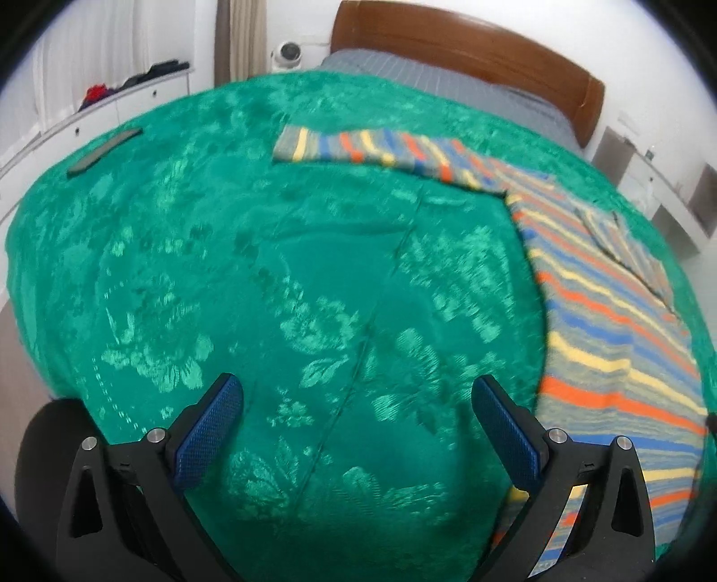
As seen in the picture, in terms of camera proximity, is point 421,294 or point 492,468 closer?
point 492,468

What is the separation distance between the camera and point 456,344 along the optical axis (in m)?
0.130

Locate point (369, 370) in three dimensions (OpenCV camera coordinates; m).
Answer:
(0.006, 0.034, 0.118)

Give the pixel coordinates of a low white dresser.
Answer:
[112,107]

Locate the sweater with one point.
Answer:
(619,340)

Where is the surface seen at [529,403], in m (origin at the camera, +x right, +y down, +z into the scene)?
(0.089, 0.056, 0.111)

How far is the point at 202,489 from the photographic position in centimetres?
7.5

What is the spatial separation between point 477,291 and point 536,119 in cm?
153.4

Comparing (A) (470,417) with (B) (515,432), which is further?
(A) (470,417)

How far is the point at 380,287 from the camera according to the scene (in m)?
0.144

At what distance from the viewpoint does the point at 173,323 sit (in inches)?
4.41

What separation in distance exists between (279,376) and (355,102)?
1.677 feet

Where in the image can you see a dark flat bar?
(104, 151)

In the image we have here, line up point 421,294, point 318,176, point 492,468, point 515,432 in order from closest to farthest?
point 515,432, point 492,468, point 421,294, point 318,176

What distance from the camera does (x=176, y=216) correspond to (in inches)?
6.08

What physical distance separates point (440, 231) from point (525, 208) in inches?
4.61

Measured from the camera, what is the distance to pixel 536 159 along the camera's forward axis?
0.428 m

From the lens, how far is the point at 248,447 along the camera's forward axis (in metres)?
0.091

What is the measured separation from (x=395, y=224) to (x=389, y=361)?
9.3cm

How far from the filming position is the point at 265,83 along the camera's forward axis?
0.506 metres
